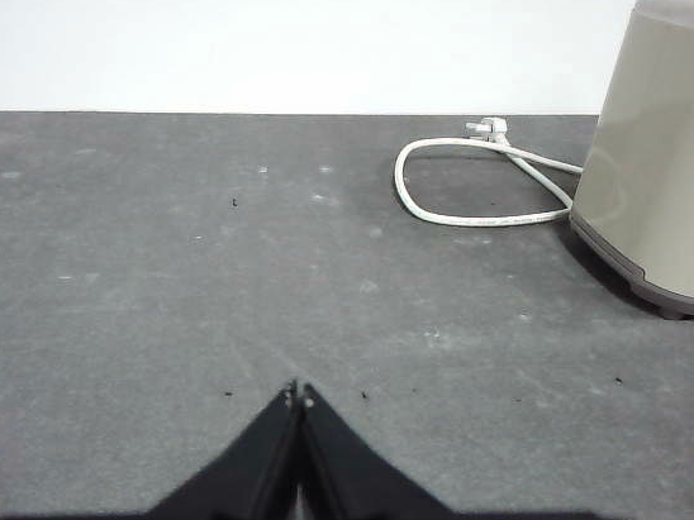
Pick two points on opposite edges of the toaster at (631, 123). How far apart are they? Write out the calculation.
Actual size: about 18.1 cm
Opposite edges: (631, 14), (631, 289)
Size in the image = 289 - 14 = 275 px
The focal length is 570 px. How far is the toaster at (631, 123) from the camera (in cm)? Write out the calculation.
Depth = focal length * actual size / size in the image = 570 * 18.1 / 275 = 37.5 cm
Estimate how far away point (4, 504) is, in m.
0.247
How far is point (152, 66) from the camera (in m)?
0.709
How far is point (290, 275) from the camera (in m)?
0.410
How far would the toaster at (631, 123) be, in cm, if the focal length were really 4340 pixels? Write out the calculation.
Depth = focal length * actual size / size in the image = 4340 * 18.1 / 275 = 285.7 cm
